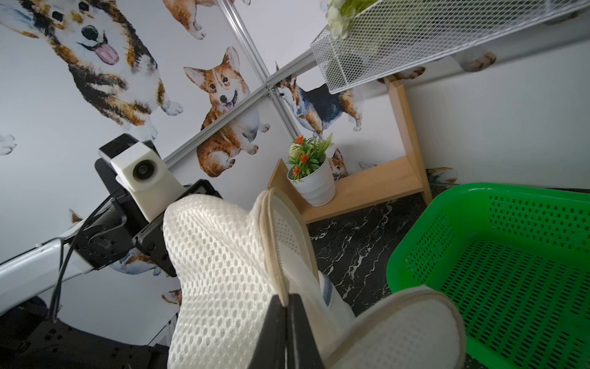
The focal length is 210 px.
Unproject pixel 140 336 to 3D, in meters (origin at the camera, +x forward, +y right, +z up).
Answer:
(0.694, -0.490, -0.470)

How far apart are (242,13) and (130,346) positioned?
3.004ft

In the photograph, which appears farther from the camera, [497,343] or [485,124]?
[485,124]

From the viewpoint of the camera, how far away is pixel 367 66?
0.388 meters

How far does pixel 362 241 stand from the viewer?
0.549m

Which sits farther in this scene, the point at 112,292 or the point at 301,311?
the point at 112,292

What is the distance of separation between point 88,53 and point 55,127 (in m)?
0.203

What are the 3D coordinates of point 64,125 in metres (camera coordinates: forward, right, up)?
(0.539, -0.580, 0.150)

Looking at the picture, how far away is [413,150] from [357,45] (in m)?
0.229

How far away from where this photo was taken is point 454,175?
1.771ft

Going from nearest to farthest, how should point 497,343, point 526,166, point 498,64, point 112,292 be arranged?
point 497,343
point 498,64
point 526,166
point 112,292

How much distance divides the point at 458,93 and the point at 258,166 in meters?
0.640

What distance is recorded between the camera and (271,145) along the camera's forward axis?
0.867 metres

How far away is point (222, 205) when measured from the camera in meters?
0.148

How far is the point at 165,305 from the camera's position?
2.382 feet

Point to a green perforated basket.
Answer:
(414, 249)

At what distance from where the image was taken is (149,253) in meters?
0.223

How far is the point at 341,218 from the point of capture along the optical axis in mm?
654
